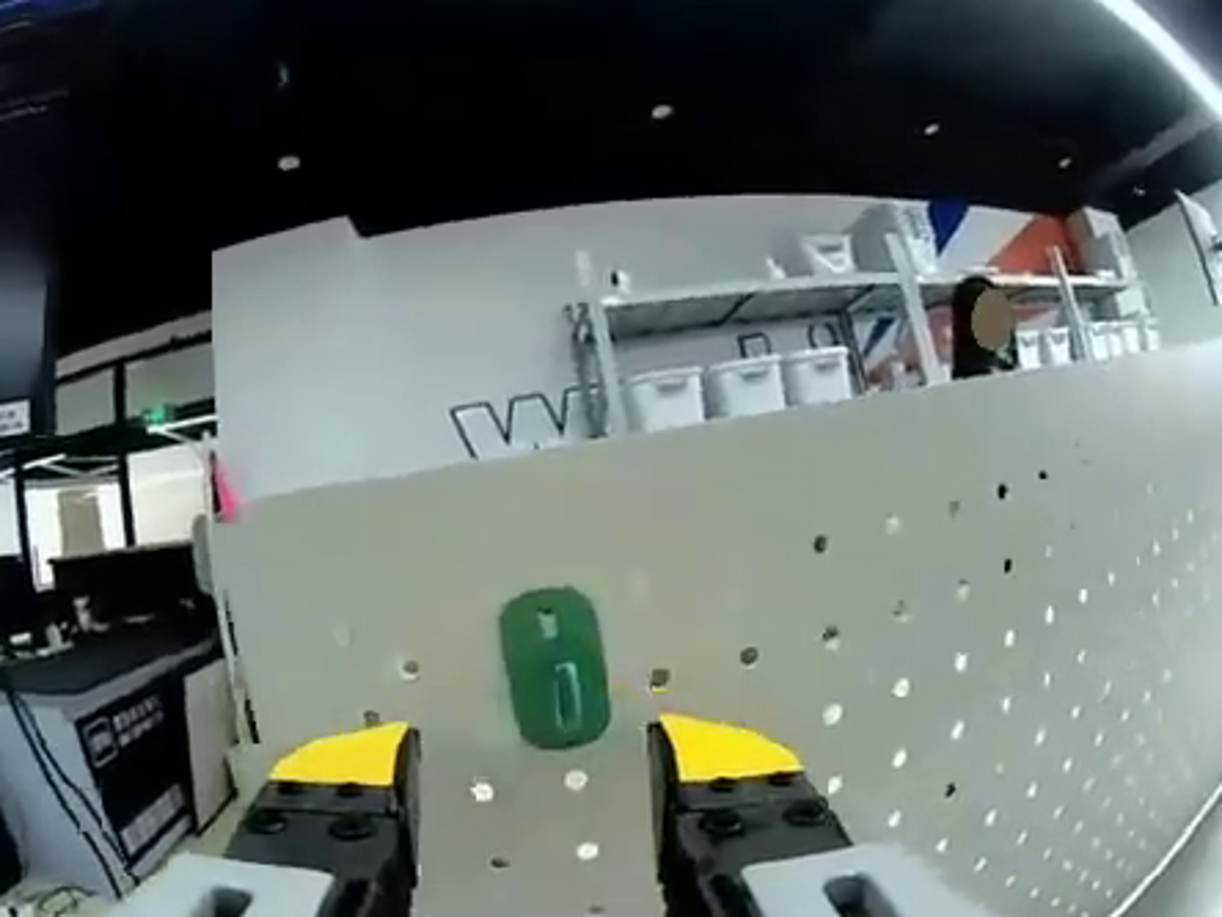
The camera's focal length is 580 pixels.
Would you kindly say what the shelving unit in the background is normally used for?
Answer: It is normally used for storing and organising items.
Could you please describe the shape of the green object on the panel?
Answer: It is an elongated rectangle with rounded corners.
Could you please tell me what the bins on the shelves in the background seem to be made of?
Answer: They seem to be made of plastic.
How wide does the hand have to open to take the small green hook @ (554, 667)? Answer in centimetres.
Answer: ~2.5 cm.
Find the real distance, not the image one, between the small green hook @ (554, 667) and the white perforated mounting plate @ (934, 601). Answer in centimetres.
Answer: ~11.7 cm.
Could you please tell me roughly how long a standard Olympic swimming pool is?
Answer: A standard Olympic swimming pool is 50 metres long.
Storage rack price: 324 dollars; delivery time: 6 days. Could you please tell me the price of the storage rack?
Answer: The storage rack costs 324 dollars.
